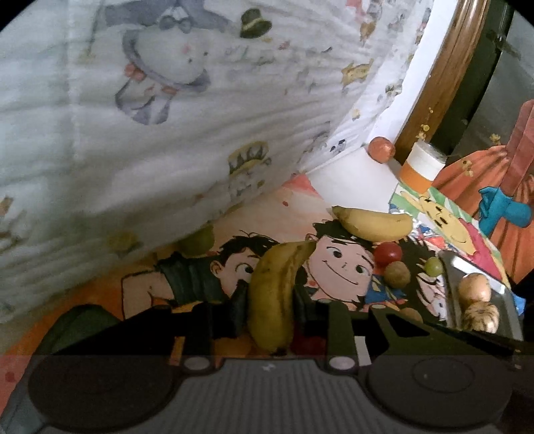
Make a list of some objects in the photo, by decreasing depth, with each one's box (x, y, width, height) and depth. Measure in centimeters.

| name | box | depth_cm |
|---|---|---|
| brown round fruit | [367, 137, 28, 27] | 49.5 |
| orange and white cup | [399, 140, 48, 54] | 42.6 |
| green fruit | [425, 257, 19, 20] | 26.1 |
| red tomato | [374, 242, 29, 24] | 23.8 |
| brown round fruit | [383, 261, 28, 28] | 21.9 |
| green fruit | [177, 223, 38, 35] | 17.1 |

